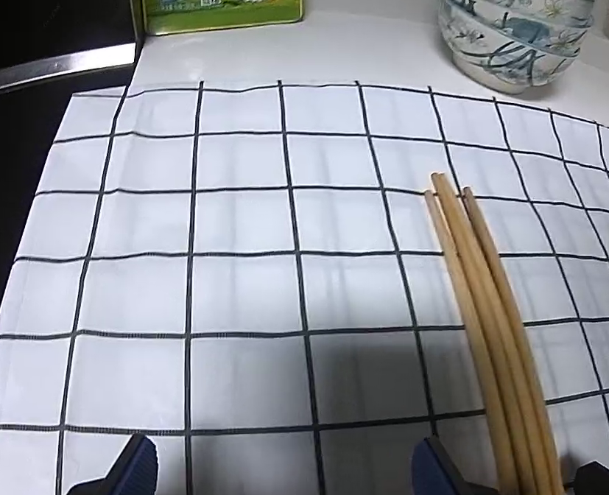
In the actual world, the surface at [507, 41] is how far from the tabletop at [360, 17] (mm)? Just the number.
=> 149
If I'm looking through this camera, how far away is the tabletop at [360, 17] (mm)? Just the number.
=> 370
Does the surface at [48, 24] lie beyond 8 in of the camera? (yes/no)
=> Yes
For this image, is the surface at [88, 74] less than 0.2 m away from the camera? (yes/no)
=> No
